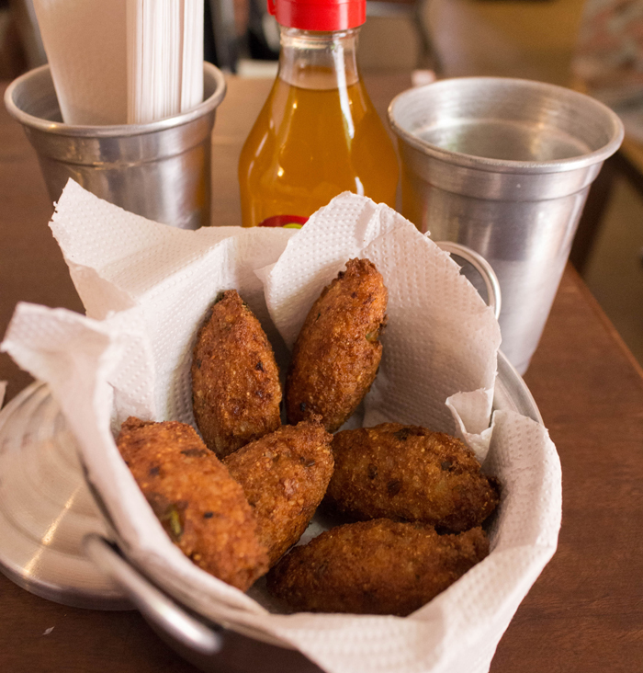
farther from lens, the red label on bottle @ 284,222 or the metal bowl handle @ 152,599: red label on bottle
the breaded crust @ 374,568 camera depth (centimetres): 25.9
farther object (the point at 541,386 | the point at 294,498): point at 541,386
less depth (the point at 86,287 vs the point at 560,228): point at 86,287
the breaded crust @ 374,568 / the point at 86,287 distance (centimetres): 12.1
